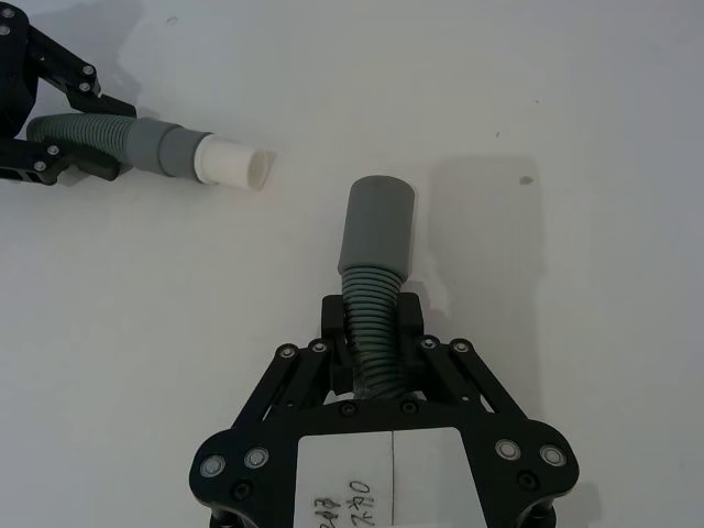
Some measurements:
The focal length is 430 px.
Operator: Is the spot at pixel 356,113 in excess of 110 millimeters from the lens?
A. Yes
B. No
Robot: A. Yes
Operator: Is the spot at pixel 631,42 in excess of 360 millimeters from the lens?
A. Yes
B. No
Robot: B. No
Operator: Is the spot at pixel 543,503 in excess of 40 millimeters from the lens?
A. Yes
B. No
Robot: A. Yes
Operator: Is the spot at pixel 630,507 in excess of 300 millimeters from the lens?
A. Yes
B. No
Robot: B. No
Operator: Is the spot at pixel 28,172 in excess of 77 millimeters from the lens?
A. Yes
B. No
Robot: A. Yes
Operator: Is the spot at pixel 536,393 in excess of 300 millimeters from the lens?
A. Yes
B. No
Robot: B. No
